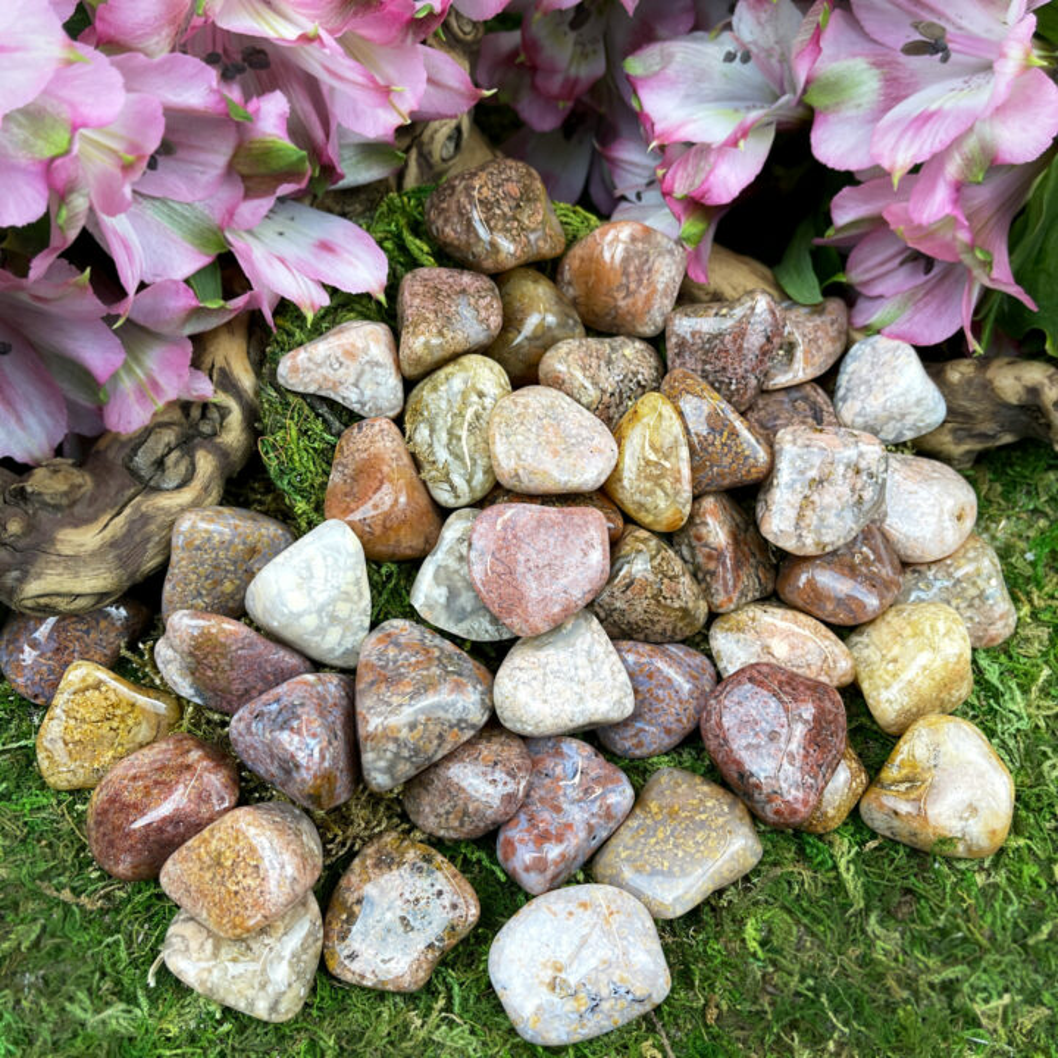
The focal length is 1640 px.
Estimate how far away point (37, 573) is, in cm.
26.9
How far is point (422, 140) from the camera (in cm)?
29.6
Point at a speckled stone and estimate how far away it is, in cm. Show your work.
Pixel: (578, 964)
Edges: (495, 991), (657, 939)
Size in pixels = sqrt((657 - 495)^2 + (991 - 939)^2) = 170 px
Actual size ≈ 2.6 cm
Depth = focal length * actual size / size in pixels = 1640 * 2.6 / 170 = 25.1 cm
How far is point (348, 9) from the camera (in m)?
0.248
